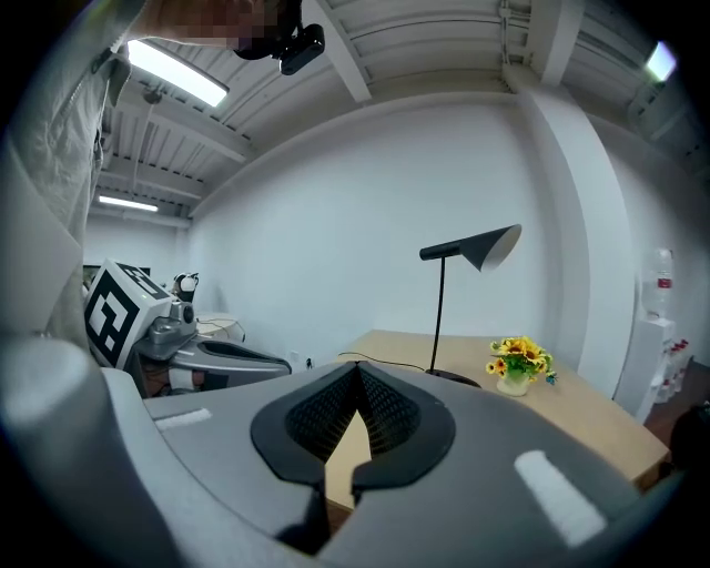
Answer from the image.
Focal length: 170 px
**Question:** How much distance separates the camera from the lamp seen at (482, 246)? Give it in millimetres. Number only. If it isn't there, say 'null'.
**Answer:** 318

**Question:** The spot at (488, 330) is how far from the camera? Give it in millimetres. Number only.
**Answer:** 817

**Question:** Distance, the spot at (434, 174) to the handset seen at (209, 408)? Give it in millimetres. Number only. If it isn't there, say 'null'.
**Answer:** null

